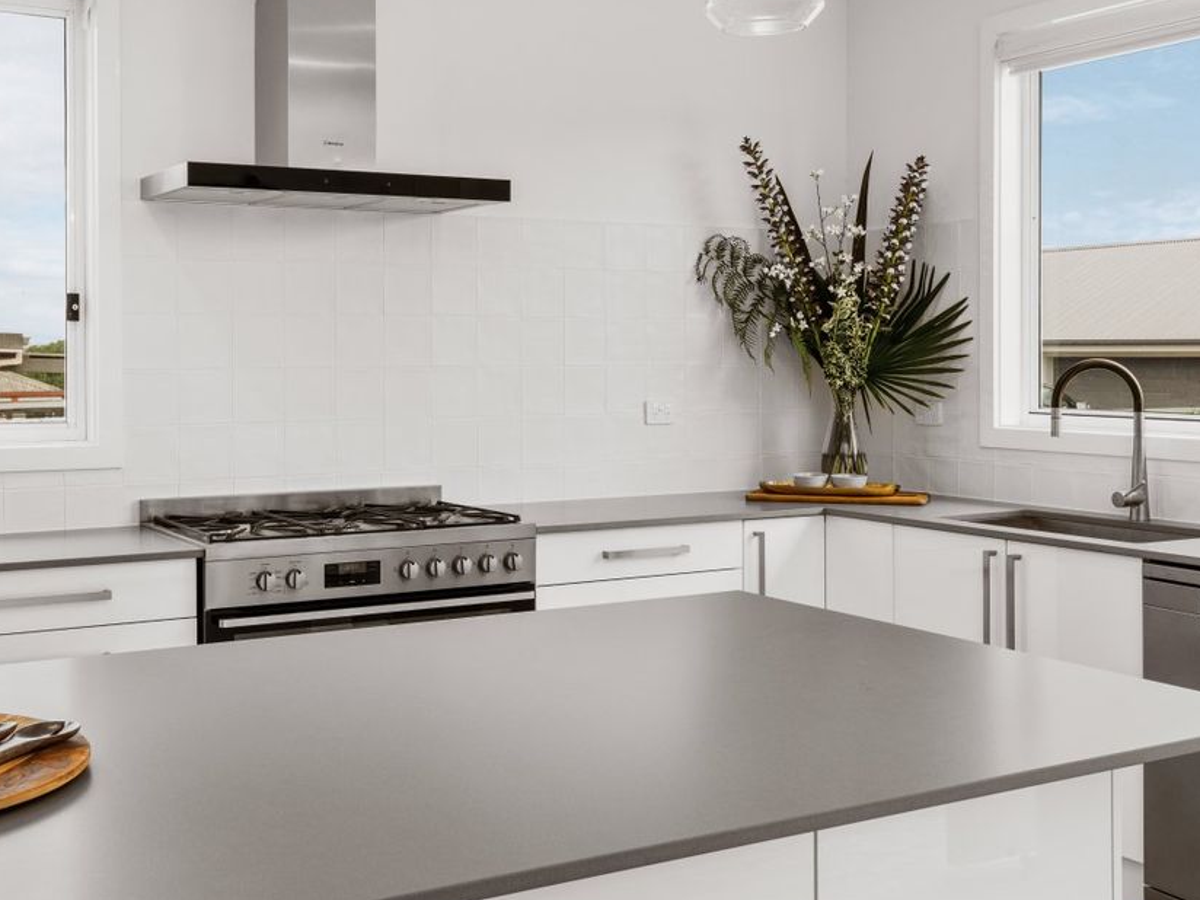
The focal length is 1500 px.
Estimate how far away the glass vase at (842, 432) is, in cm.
467.6
